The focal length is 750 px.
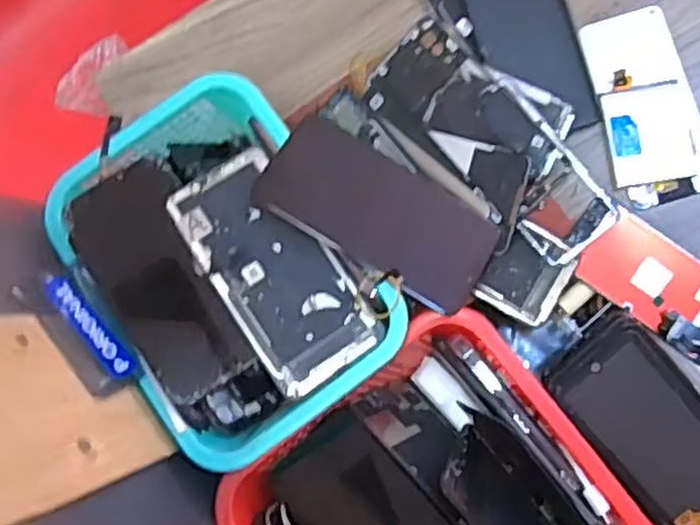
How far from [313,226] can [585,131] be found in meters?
0.230

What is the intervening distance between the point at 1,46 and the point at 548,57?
72.4 cm

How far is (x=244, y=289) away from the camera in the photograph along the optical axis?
493 mm

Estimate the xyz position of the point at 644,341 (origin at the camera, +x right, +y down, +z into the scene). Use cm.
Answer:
(19.1, 5.1, 46.4)

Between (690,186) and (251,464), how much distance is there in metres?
0.375

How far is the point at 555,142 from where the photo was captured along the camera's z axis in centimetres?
53.3

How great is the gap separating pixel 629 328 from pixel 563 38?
0.242 metres

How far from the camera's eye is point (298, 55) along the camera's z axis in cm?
61.2

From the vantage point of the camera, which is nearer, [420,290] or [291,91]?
[420,290]

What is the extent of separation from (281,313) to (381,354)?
0.069 meters

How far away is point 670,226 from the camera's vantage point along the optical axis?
0.547 meters

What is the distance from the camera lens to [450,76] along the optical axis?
531mm

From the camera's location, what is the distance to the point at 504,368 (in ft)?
1.586

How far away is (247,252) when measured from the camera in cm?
49.4

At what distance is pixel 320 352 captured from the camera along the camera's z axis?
488mm

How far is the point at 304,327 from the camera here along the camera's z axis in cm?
49.0

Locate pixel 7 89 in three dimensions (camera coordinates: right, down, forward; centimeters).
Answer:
(-42.4, -22.2, 100.6)

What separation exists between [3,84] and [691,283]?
2.849 ft

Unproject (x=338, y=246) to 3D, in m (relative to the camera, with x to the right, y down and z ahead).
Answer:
(-0.006, -0.011, 0.495)

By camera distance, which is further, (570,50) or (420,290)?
(570,50)
